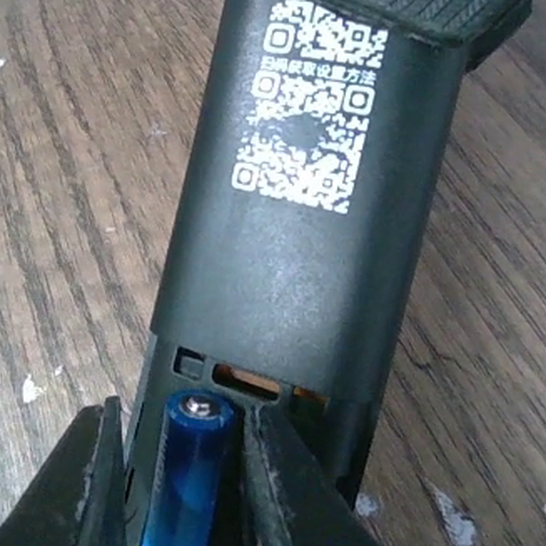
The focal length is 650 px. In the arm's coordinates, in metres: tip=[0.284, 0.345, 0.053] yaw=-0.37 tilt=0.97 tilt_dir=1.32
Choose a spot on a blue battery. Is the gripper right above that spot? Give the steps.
Blue battery: at (189, 486)
Where the gripper would land: (209, 445)
Gap right in the image ≈ -0.002 m
Gap up in the image ≈ -0.005 m
Image right, in the arm's axes = (cos(yaw), sin(yaw)) = (cos(-0.37), sin(-0.37)) = (0.932, -0.362)
Image up, in the arm's axes = (-sin(yaw), cos(yaw)) = (0.362, 0.932)
Move = gap right * image right + gap up * image up = -0.002 * (0.932, -0.362) + (-0.005) * (0.362, 0.932) = (-0.004, -0.004) m
Goal = tip + move = (0.284, 0.345) + (-0.004, -0.004) = (0.280, 0.341) m
Length of the move = sqrt((-0.004)^2 + (-0.004)^2) = 0.006 m
Lined up (within 0.02 m)? 0.006 < 0.02, so yes
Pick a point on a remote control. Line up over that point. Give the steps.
Remote control: at (311, 246)
Where the gripper would land: (209, 445)
Gap right in the image ≈ 0.017 m
Gap up in the image ≈ 0.027 m
Image right, in the arm's axes = (cos(yaw), sin(yaw)) = (cos(-0.37), sin(-0.37)) = (0.932, -0.362)
Image up, in the arm's axes = (-sin(yaw), cos(yaw)) = (0.362, 0.932)
Move = gap right * image right + gap up * image up = 0.017 * (0.932, -0.362) + 0.027 * (0.362, 0.932) = (0.026, 0.019) m
Goal = tip + move = (0.284, 0.345) + (0.026, 0.019) = (0.310, 0.364) m
Length of the move = sqrt(0.026^2 + 0.019^2) = 0.032 m
Lined up already (within 0.02 m)? 0.032 >= 0.02, so no
